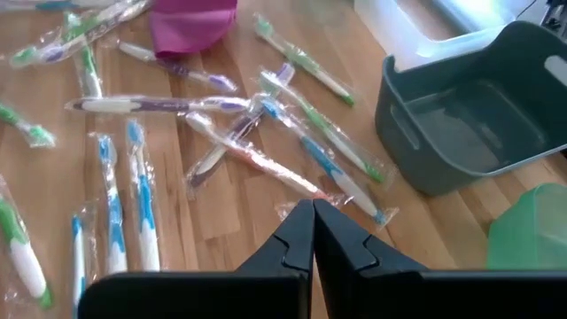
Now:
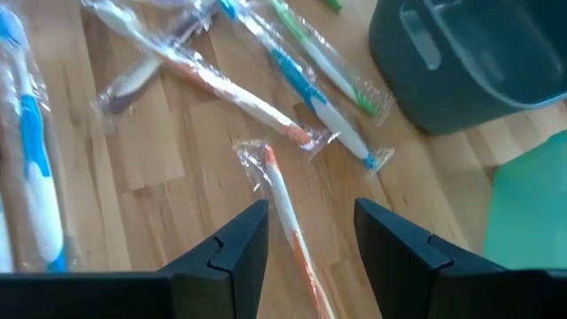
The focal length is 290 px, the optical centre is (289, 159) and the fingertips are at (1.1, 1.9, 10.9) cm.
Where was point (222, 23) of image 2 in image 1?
[267, 121]
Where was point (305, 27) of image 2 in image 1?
[325, 121]
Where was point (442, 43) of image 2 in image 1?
[417, 130]
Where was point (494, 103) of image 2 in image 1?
[458, 172]
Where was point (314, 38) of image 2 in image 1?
[332, 128]
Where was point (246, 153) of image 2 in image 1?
[284, 213]
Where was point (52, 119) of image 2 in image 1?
[156, 190]
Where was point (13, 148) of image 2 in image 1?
[135, 211]
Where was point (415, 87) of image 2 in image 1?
[408, 160]
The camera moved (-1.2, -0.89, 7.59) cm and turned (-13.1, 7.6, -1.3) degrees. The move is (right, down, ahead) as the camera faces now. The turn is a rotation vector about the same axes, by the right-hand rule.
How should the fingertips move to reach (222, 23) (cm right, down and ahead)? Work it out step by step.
In image 1: (267, 121)
Lens distortion: small
Without the rotation = (267, 121) rotated by (13.1, -7.6, 1.3) degrees = (227, 48)
Shift in y = 48 - 23 = 25 px
Pixels from centre = 48 - 159 = -111 px
Depth = (focal length · move down - pixels from centre · move ahead) / shift = (290 · (-0.89) - (-111) · 7.59) / 25 = (-258.1 - (-842.49)) / 25 = 584.39 / 25 = 23.4 cm
Right of the camera ≈ -5.5 cm
Down from the camera ≈ -11.1 cm
Offset = (right, down, depth) - fingertips = (-5.5, -11.1, 23.4) - (1.1, 1.9, 10.9) = (-6.6, -13.0, 12.5) cm
If I closed now, would that point be between the fingertips? no
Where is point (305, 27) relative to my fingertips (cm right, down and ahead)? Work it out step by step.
In image 1: (325, 121)
Lens distortion: small
Without the rotation = (325, 121) rotated by (13.1, -7.6, 1.3) degrees = (289, 51)
Shift in y = 51 - 27 = 24 px
Pixels from centre = 51 - 159 = -108 px
Depth = (focal length · move down - pixels from centre · move ahead) / shift = (290 · (-0.89) - (-108) · 7.59) / 24 = (-258.1 - (-819.72)) / 24 = 561.62 / 24 = 23.4 cm
Right of the camera = (x - centre x) · depth / focal length = (305 - 289) · 23.4 / 290 = 1.3 cm
Down from the camera = (y - centre y) · depth / focal length = (27 - 159) · 23.4 / 290 = -10.7 cm
Offset = (right, down, depth) - fingertips = (1.3, -10.7, 23.4) - (1.1, 1.9, 10.9) = (0.2, -12.6, 12.5) cm
If I closed now, would that point be between the fingertips? no
